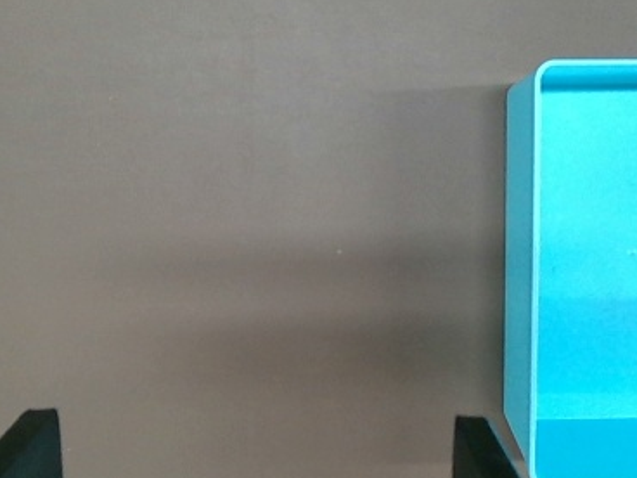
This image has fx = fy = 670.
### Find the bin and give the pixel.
(520,291)

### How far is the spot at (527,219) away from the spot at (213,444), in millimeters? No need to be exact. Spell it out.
Three hundred thirty-seven millimetres.

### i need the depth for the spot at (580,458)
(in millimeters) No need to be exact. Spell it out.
Five hundred fifty-two millimetres.

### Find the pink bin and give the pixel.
Pink bin not visible.

